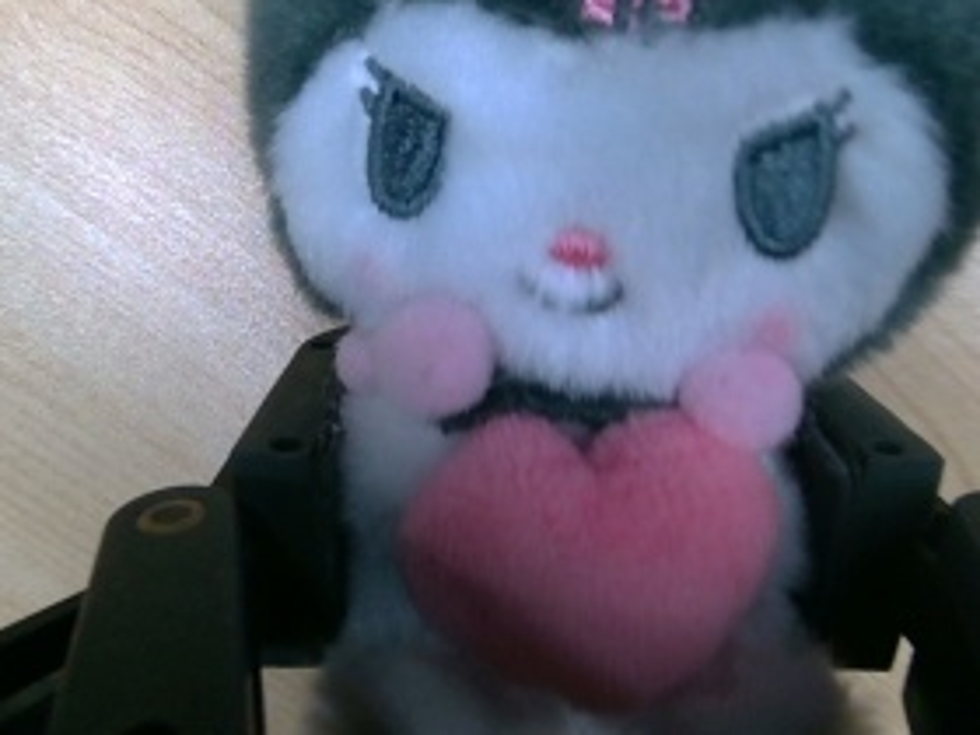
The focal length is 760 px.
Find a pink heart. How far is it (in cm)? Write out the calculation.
Pixel: (586, 558)
Opposite edges: (445, 460), (734, 625)
Apparent size = √((734 − 445)² + (625 − 460)²) = 333 px
Actual size ≈ 3.1 cm
Distance from the camera = focal length × actual size ÷ apparent size = 760 × 3.1 ÷ 333 = 7.1 cm
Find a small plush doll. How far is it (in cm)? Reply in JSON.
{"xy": [635, 148], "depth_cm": 6.5}
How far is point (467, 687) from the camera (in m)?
0.07
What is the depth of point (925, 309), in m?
0.11
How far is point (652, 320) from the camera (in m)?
0.07
